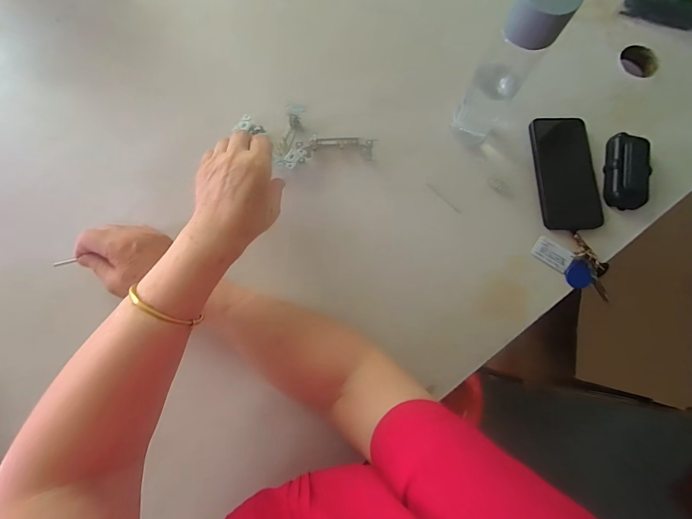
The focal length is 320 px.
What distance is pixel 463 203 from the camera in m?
0.44

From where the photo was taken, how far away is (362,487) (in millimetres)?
254

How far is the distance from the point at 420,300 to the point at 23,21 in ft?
2.54

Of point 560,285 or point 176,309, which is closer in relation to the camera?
point 176,309

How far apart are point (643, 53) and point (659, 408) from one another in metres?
0.75

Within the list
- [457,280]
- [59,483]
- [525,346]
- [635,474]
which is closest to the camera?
[59,483]

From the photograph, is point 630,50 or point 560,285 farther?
point 630,50

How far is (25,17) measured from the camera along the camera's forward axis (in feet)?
1.73

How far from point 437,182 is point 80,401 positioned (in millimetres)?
438

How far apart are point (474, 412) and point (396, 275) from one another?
2.311 ft

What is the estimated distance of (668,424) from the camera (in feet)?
2.56

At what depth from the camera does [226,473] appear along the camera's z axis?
1.283 ft

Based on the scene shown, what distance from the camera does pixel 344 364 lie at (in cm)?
32.4

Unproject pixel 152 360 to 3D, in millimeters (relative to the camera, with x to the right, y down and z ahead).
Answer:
(-161, 84, 268)

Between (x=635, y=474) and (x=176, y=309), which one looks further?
(x=635, y=474)

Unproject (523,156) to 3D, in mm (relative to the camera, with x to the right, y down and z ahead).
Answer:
(250, -146, 454)

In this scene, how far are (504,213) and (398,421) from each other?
29.9 cm

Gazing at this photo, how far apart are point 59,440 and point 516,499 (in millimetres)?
312

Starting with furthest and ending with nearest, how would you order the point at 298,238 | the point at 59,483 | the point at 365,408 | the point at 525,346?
the point at 525,346
the point at 298,238
the point at 365,408
the point at 59,483

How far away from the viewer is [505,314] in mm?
403

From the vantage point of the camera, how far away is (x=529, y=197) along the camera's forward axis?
0.44 m

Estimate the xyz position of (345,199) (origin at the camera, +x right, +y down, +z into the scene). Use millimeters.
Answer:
(-1, -84, 453)

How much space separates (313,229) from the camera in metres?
0.47
